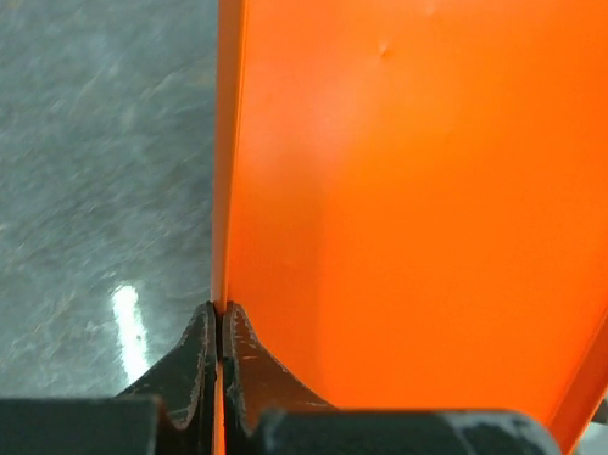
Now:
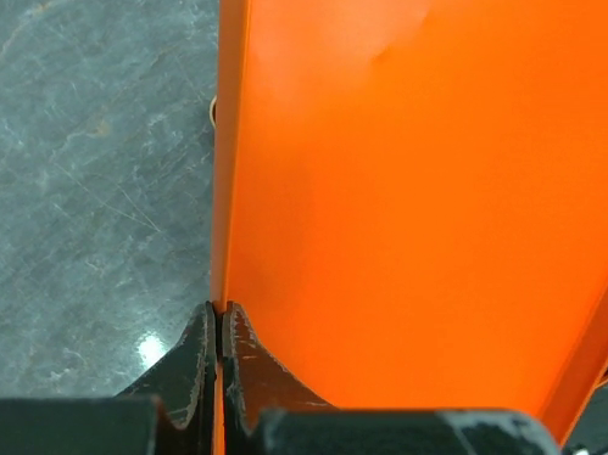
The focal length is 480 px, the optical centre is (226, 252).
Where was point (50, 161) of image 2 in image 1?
[140, 98]
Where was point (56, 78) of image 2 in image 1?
[168, 10]
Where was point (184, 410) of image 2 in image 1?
on the gripper
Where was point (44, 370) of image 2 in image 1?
[81, 318]
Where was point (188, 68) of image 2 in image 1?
hidden
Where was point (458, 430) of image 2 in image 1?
on the gripper
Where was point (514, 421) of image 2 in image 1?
on the gripper
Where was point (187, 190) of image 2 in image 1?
hidden
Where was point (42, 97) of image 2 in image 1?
[148, 26]
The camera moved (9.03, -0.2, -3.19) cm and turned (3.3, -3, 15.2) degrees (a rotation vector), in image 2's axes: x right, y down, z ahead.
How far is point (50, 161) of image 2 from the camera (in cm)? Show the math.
Same point in image 1: (140, 98)
Lens distortion: small
With the camera's turn undone = (140, 98) rotated by (-3.3, 3, -15.2) degrees = (134, 153)
Disparity in x = 134 - 50 = 84 px
Pixels from centre = 134 - 226 = -92 px
Depth = (focal length × move right - pixels from centre × move ahead) / disparity = (480 × 9.03 - (-92) × (-3.19)) / 84 = (4334.4 - 293.48) / 84 = 4040.92 / 84 = 48.1 cm
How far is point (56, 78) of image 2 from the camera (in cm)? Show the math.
Same point in image 1: (168, 10)
Lens distortion: small
With the camera's turn undone = (168, 10) rotated by (-3.3, 3, -15.2) degrees = (139, 65)
Disparity in x = 139 - 56 = 83 px
Pixels from centre = 139 - 226 = -87 px
Depth = (focal length × move right - pixels from centre × move ahead) / disparity = (480 × 9.03 - (-87) × (-3.19)) / 83 = (4334.4 - 277.53) / 83 = 4056.87 / 83 = 48.9 cm
